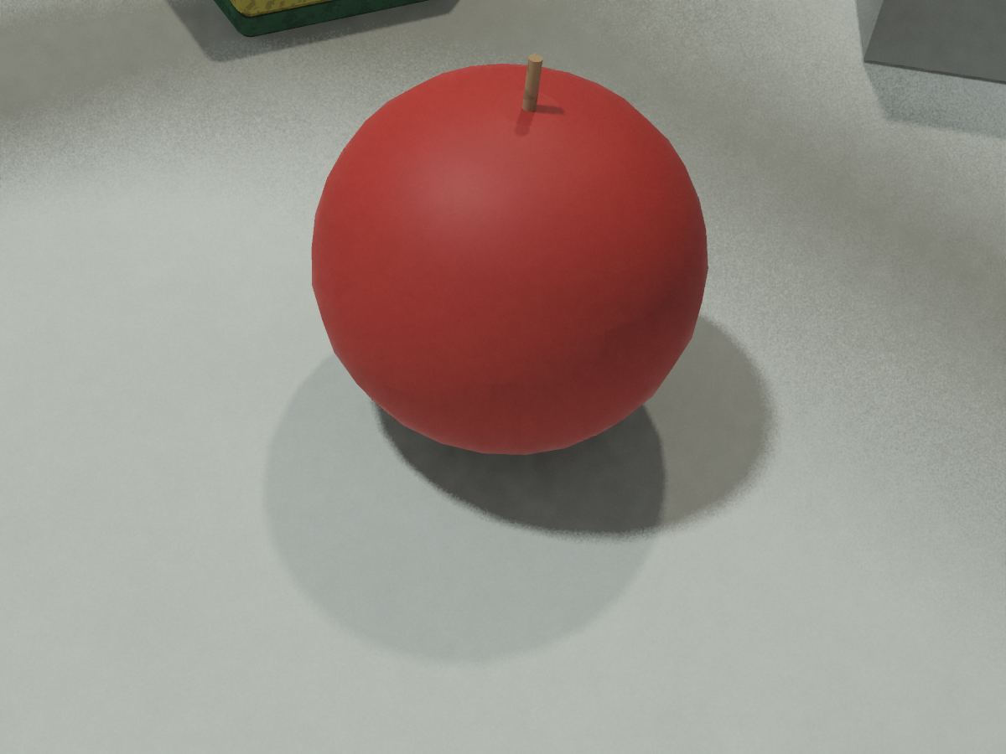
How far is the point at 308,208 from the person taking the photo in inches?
12.59

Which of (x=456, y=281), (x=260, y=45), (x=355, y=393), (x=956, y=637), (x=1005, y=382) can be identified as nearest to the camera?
(x=456, y=281)

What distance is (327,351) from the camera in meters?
0.286

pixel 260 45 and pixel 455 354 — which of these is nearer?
pixel 455 354

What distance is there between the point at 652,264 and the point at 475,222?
0.033 metres

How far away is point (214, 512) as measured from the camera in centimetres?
25.2

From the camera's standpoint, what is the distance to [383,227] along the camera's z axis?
0.226 meters

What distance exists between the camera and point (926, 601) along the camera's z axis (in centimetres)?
25.4

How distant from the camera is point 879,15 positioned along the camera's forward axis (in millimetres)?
382

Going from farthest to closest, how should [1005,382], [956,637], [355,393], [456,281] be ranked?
[1005,382]
[355,393]
[956,637]
[456,281]

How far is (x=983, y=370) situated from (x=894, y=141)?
9.0cm

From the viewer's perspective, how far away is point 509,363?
0.740 ft

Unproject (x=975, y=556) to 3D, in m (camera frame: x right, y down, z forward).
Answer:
(0.095, 0.036, 0.263)

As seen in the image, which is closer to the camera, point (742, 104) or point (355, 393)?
point (355, 393)

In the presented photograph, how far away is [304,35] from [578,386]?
18.8cm

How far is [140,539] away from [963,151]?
0.816 feet

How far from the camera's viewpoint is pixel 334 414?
0.896ft

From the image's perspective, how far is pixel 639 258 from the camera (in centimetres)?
22.7

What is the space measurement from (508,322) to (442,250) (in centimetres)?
1.7

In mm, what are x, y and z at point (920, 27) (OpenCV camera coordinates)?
(123, -103, 383)

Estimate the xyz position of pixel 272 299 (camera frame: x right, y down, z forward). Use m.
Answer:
(-0.052, -0.018, 0.296)

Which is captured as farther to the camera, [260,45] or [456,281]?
[260,45]

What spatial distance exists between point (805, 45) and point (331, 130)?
15.2cm
